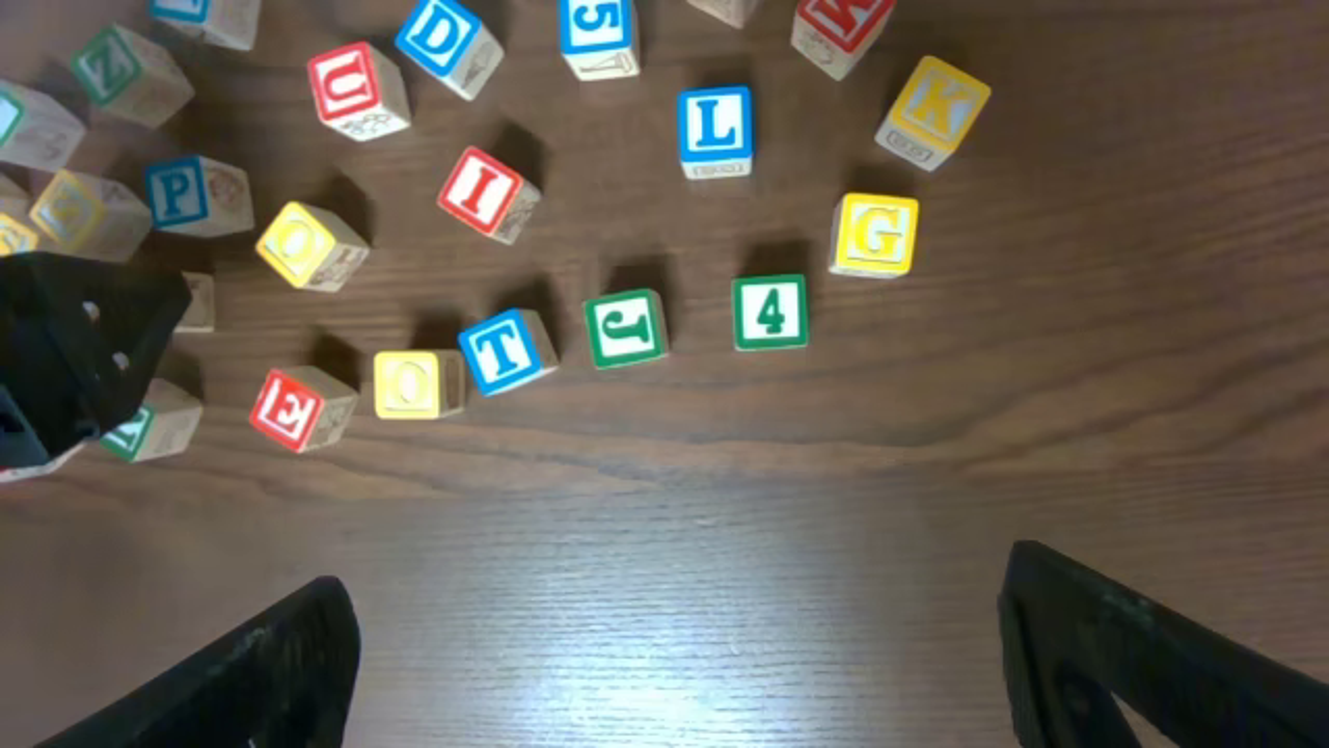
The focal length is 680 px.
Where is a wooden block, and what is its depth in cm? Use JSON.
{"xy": [136, 84], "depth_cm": 31.3}
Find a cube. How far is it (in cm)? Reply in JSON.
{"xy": [358, 84], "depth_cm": 29.9}
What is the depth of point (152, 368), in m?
0.276
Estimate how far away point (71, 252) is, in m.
0.319
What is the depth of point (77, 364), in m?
0.240
